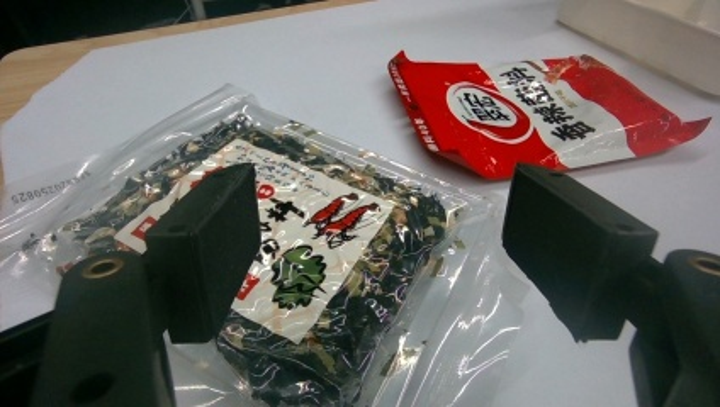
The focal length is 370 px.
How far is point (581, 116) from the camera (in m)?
0.29
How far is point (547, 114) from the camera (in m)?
0.30
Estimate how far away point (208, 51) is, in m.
0.36
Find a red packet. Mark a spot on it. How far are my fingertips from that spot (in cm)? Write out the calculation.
Where the fingertips would meet: at (376, 187), depth ≈ 10.8 cm
Red packet: at (554, 114), depth ≈ 30.2 cm
Forward = object depth - fingertip depth = 30.2 - 10.8 = 19.4 cm
Right of the fingertips ≈ 15.6 cm
Down from the fingertips ≈ -6.9 cm
Straight-line distance = sqrt(forward^2 + right^2 + down^2) = sqrt(19.4^2 + 15.6^2 + (-6.9)^2) = 25.8 cm
